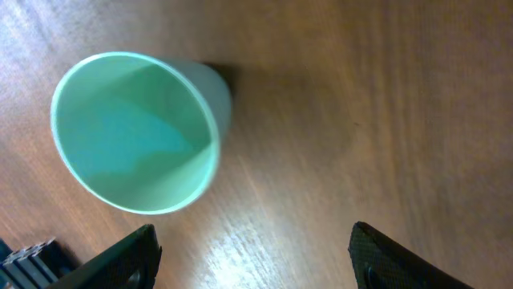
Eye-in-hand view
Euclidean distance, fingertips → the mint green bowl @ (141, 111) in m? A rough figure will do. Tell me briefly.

Around 0.12 metres, I'd say.

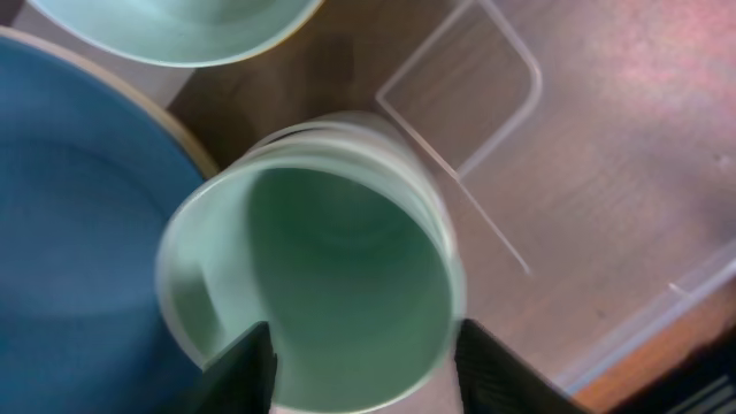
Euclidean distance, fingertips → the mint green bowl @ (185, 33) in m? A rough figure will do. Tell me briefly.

Around 0.14 metres, I'd say.

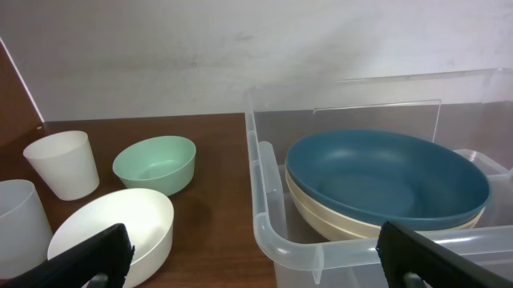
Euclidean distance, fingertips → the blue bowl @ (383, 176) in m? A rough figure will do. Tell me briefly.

Around 0.31 metres, I'd say.

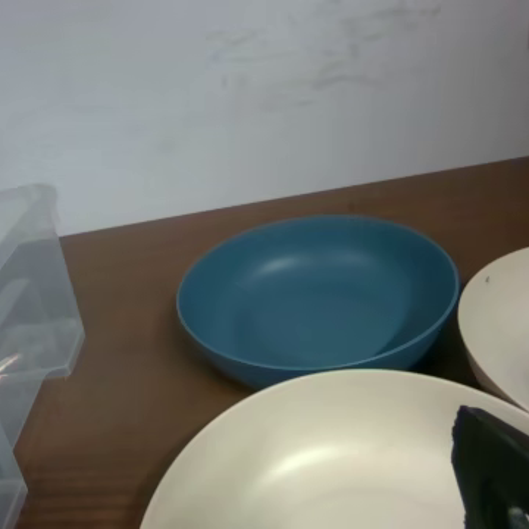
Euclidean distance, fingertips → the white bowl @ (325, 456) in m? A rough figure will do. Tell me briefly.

Around 0.20 metres, I'd say.

